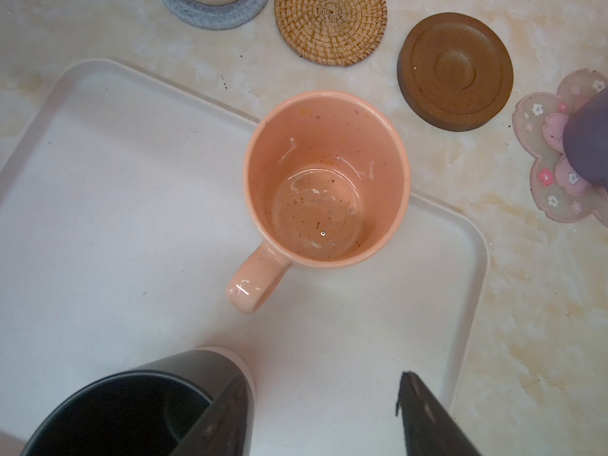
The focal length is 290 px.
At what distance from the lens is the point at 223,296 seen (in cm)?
22.8

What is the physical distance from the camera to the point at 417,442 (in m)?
0.083

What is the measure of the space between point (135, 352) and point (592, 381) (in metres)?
0.366

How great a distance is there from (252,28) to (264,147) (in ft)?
0.584

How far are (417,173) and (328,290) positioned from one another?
0.416ft

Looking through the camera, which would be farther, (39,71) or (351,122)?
(39,71)

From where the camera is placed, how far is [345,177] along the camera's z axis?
0.767ft

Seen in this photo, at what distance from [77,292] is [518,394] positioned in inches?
13.90

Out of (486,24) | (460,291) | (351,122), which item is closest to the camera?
(351,122)

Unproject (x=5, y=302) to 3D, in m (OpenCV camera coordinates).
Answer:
(-0.217, 0.051, 0.223)

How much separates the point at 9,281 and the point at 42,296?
0.087 feet

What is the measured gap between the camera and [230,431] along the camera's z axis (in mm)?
82

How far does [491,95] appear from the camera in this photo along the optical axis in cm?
26.2

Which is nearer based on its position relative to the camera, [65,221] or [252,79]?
[65,221]

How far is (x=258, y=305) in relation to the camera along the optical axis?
15.6 centimetres

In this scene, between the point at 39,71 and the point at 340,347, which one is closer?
the point at 340,347

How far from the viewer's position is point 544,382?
0.734ft

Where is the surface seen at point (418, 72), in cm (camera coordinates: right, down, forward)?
(10.8, -13.5, 26.3)

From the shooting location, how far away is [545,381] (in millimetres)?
224

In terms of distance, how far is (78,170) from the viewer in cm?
24.3

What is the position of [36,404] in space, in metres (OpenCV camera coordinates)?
(-0.186, 0.115, 0.211)

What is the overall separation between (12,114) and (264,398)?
298 millimetres

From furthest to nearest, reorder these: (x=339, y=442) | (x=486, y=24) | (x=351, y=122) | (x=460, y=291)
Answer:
(x=486, y=24) > (x=460, y=291) > (x=339, y=442) > (x=351, y=122)
